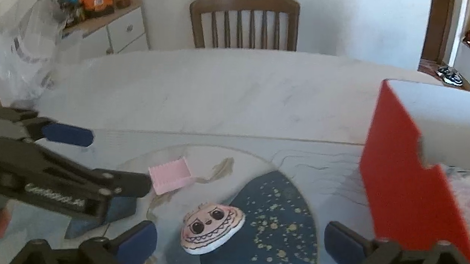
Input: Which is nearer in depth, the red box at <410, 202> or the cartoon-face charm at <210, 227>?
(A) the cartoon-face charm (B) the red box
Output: (B) the red box
